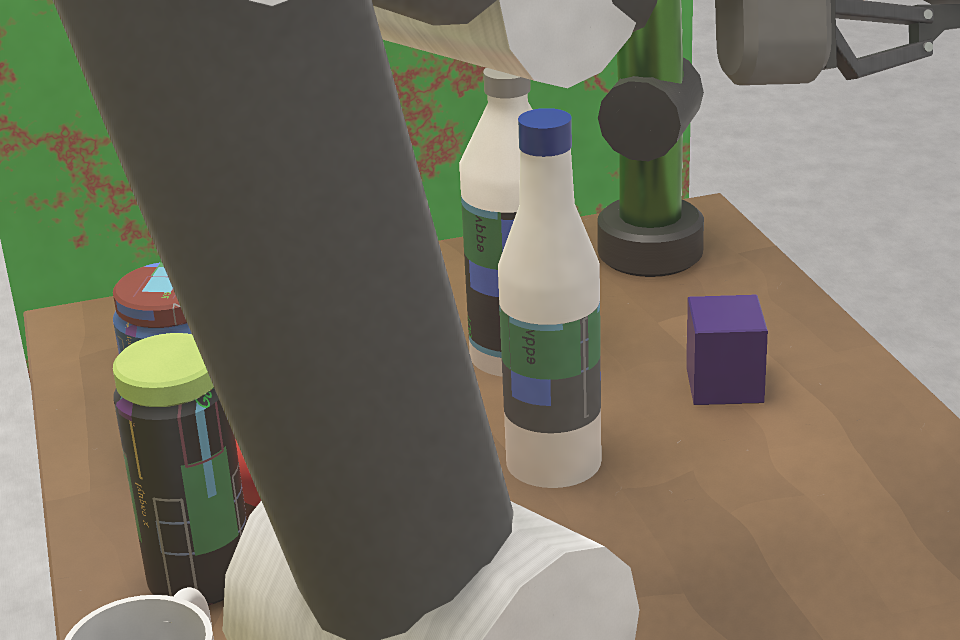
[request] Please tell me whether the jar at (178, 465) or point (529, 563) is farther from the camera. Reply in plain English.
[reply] Between the jar at (178, 465) and point (529, 563), the greater distance from the camera belongs to the jar at (178, 465).
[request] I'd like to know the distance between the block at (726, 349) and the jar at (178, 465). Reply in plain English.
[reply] The vector from the block at (726, 349) to the jar at (178, 465) has a length of 377 mm.
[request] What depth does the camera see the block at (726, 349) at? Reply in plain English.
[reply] Relative to the camera, the block at (726, 349) sits at a depth of 1044 mm.
